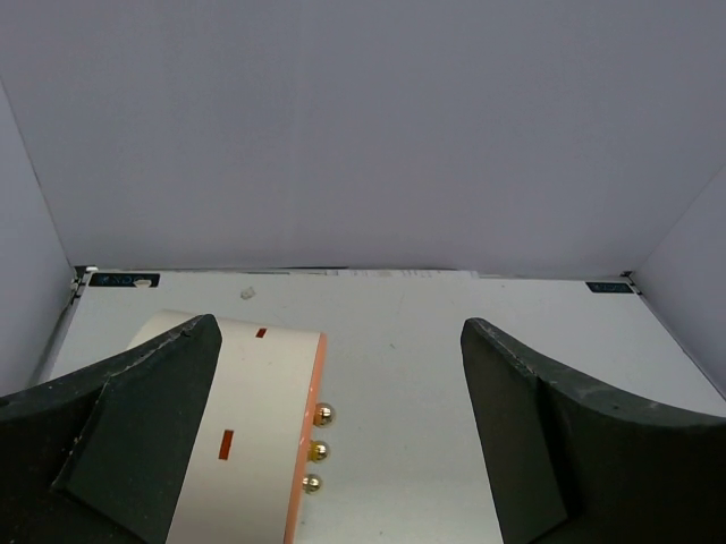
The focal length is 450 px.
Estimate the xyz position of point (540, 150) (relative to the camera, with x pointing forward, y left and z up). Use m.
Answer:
(0.769, -0.323, 0.219)

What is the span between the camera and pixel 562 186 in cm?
83.2

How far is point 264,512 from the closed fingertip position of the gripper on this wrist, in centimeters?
25.2

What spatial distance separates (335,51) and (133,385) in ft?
2.00

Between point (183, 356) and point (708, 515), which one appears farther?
point (183, 356)

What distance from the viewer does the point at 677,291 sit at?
934mm

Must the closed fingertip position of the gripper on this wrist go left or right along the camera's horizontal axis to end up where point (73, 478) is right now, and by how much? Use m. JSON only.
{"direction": "left", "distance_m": 0.043}

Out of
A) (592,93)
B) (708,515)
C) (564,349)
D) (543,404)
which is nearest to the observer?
(708,515)

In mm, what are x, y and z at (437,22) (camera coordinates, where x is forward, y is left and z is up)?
(600, -113, 346)

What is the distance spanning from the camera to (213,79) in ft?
2.00

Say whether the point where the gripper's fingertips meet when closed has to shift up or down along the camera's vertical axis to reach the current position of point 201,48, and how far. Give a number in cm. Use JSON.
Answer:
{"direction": "up", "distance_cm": 31.6}

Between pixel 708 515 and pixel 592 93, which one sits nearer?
pixel 708 515

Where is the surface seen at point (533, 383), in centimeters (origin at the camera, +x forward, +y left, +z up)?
(8.9, -3.6, -2.2)

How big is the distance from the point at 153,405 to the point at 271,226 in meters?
0.71

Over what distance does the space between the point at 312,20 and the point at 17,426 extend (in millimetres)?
624

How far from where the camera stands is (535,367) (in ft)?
0.32

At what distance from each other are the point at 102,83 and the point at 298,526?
62.1 cm

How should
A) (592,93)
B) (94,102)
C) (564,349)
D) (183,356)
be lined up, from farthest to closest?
(564,349), (592,93), (94,102), (183,356)

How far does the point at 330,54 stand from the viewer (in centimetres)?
61.0

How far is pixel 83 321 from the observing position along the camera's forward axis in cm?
68.9

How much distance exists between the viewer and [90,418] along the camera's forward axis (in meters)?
0.08

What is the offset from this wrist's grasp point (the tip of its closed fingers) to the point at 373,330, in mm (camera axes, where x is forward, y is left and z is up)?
(621, -39, -77)

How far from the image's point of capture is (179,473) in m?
0.12

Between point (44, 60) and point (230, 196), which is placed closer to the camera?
point (44, 60)

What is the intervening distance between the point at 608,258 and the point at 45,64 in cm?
108.6

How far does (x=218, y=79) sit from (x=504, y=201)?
0.54 metres

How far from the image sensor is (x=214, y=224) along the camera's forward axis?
0.77 m
